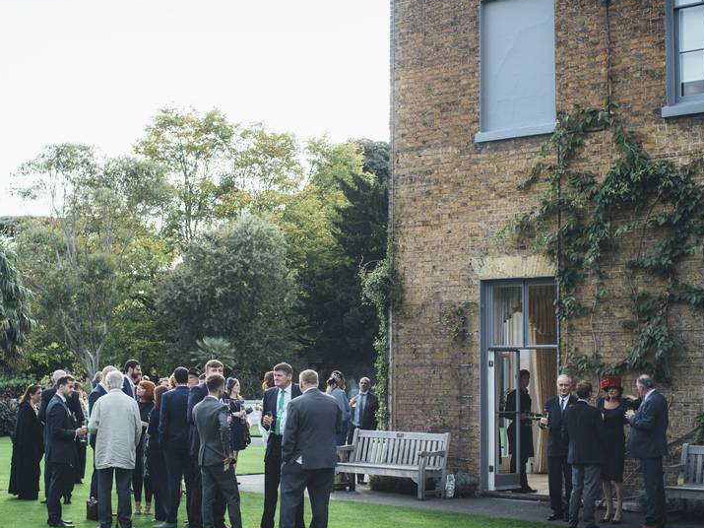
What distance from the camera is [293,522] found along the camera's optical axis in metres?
11.1

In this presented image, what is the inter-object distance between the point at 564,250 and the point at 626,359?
184 cm

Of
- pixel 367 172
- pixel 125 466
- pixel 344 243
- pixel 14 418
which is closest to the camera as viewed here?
pixel 125 466

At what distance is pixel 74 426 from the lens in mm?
13712

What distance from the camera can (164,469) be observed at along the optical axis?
44.2 feet

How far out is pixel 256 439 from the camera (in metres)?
31.8

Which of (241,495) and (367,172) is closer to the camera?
(241,495)

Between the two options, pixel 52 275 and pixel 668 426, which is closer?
pixel 668 426

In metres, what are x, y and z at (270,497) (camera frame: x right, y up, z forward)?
(-0.98, -2.79, 12.14)

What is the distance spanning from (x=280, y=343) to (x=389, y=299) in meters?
30.8

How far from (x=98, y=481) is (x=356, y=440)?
5702 millimetres

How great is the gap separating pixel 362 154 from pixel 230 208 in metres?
8.72

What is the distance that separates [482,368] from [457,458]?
149cm

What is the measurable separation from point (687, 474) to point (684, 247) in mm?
3081

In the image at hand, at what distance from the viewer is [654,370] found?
47.1ft

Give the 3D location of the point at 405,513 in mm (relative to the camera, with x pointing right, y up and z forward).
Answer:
(735, -3460, 14190)

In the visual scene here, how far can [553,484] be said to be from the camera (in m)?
13.9

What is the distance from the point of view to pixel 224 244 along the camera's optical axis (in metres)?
47.0

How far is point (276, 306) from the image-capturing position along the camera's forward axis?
158 feet

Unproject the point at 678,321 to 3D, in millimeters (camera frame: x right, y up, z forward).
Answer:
(4550, -801, 14367)

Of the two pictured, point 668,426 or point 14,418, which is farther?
point 14,418

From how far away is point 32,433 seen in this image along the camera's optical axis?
15.3m

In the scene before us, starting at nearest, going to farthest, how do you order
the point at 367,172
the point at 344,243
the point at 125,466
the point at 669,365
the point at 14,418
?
the point at 125,466
the point at 669,365
the point at 14,418
the point at 344,243
the point at 367,172
